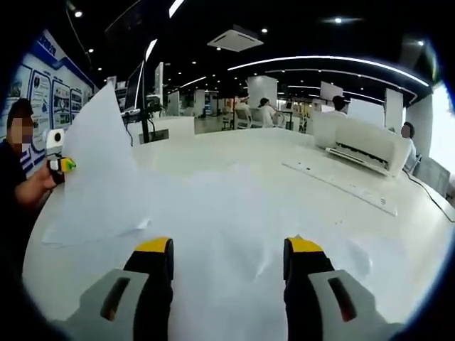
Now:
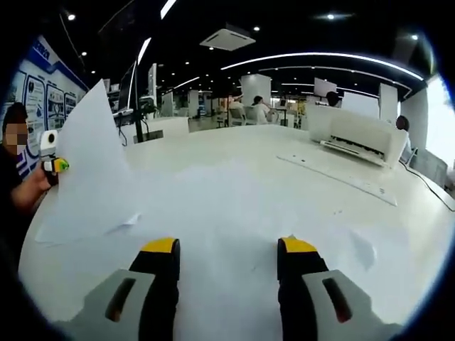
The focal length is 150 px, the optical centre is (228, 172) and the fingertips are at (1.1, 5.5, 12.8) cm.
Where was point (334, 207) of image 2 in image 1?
[335, 217]
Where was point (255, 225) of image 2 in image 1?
[261, 231]
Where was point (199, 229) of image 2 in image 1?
[207, 234]
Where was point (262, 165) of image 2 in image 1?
[269, 172]
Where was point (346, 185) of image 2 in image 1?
[348, 195]
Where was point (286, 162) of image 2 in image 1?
[290, 169]
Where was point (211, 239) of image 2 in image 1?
[217, 244]
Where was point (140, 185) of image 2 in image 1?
[149, 188]
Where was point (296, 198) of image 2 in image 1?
[301, 206]
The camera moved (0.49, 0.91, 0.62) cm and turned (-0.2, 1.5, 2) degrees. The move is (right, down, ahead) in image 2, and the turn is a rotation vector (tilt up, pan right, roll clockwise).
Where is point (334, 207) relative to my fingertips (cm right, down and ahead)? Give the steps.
Same point in image 1: (335, 217)
Lens distortion: too large to triangulate
Depth ≈ 15.5 cm
Right of the camera ≈ 13.8 cm
Down from the camera ≈ 4.6 cm
Offset = (right, down, depth) - fingertips = (13.8, 4.6, 15.5) - (1.1, 5.5, 12.8) = (12.7, -0.9, 2.7) cm
Between the fingers? no
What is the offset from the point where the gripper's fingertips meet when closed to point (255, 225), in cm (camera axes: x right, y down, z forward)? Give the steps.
Same point in image 1: (261, 231)
Lens distortion: small
Without the rotation = (261, 231) rotated by (0.2, -1.5, -2) degrees = (259, 229)
Disparity in x = 259 - 255 = 4 px, too small to triangulate
Depth ≈ 14.2 cm
Right of the camera ≈ 2.7 cm
Down from the camera ≈ 5.3 cm
Offset = (right, down, depth) - fingertips = (2.7, 5.3, 14.2) - (1.1, 5.5, 12.8) = (1.6, -0.2, 1.4) cm
Between the fingers? maybe
